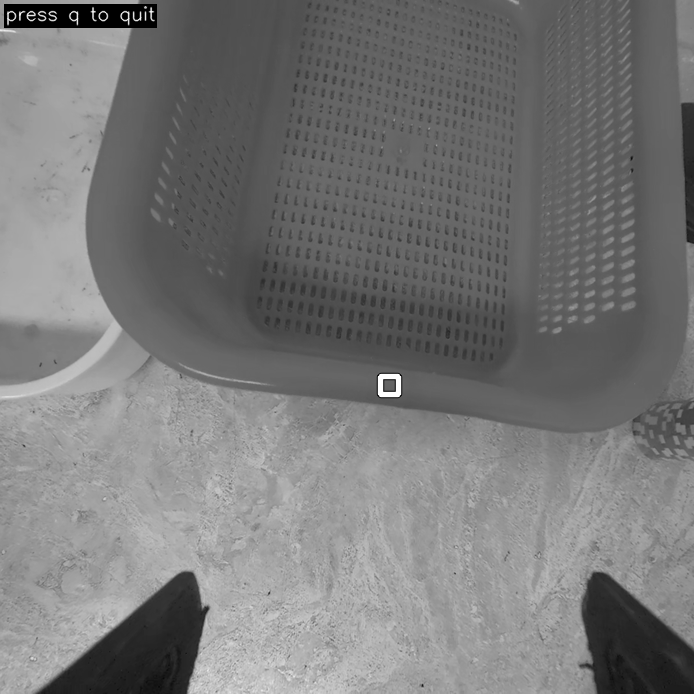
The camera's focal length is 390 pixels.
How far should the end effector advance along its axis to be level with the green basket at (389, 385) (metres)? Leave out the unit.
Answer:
0.079
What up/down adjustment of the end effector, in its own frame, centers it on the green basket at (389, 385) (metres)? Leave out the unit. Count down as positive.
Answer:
-0.009
